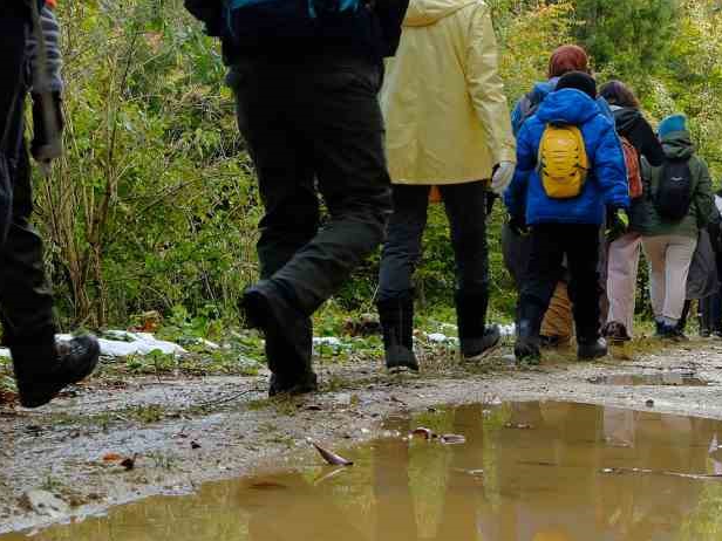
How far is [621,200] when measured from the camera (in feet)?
22.0

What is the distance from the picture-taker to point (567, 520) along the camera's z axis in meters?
2.56

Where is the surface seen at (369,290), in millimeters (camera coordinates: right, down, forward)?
(121, 221, 13696)

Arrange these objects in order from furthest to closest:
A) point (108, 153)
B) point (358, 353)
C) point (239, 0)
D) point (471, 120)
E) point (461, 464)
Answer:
point (108, 153) → point (358, 353) → point (471, 120) → point (239, 0) → point (461, 464)

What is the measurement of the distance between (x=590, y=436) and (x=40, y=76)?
6.36 ft

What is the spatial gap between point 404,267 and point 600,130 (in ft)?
5.30

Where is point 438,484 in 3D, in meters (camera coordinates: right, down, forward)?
(0.20, 0.52, 2.97)

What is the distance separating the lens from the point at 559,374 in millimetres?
5844

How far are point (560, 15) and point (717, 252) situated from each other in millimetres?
14393

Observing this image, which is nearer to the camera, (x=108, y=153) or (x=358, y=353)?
(x=358, y=353)

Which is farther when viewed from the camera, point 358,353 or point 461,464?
point 358,353

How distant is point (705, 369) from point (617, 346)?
73.4 inches

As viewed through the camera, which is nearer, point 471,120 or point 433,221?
point 471,120

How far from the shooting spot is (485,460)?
3283mm

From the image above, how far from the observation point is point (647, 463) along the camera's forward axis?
3230 mm

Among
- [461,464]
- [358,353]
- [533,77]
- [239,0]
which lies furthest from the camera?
[533,77]

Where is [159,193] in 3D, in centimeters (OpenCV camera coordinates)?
(-144, -58, 903)

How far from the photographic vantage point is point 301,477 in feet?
10.0

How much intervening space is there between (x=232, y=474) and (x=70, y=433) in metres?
0.91

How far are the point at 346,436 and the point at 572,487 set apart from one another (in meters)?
0.95

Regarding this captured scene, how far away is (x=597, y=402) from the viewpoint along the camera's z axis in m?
4.58

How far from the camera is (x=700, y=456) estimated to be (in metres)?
3.32

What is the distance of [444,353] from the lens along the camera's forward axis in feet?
24.0
